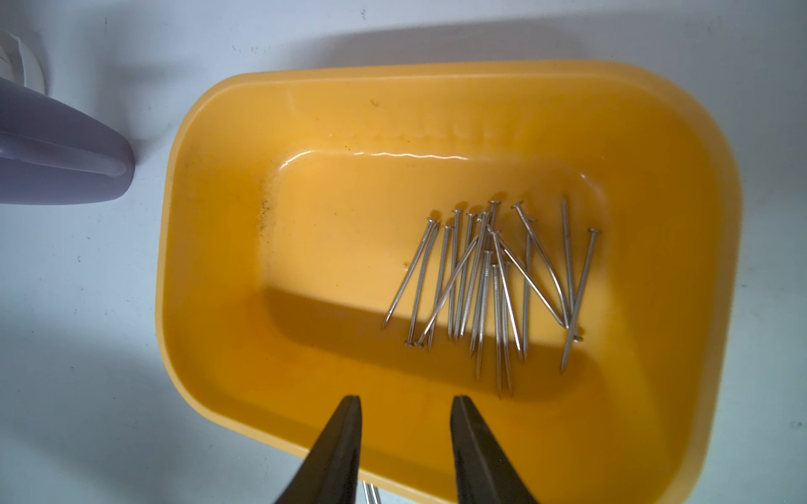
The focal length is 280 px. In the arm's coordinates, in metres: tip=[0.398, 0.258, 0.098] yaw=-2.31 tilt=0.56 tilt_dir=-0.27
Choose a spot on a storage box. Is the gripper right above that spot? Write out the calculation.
Storage box: at (306, 219)
Where the gripper would land: (442, 341)
Offset right in the picture ≈ -0.095 m
Offset up in the picture ≈ 0.073 m
Picture right, in the arm's axes = (cos(yaw), sin(yaw)) = (cos(-2.31), sin(-2.31)) = (-0.674, -0.739)
Picture up, in the arm's axes = (-sin(yaw), cos(yaw)) = (0.739, -0.674)
Move = offset right · picture right + offset up · picture up = -0.095 · (-0.674, -0.739) + 0.073 · (0.739, -0.674) = (0.118, 0.021) m
Target = tip + move = (0.398, 0.258) + (0.118, 0.021) = (0.516, 0.279) m
Distance to move = √(0.118² + 0.021²) = 0.120 m
Lined up (within 0.02 m)? 0.120 ≥ 0.02, so no
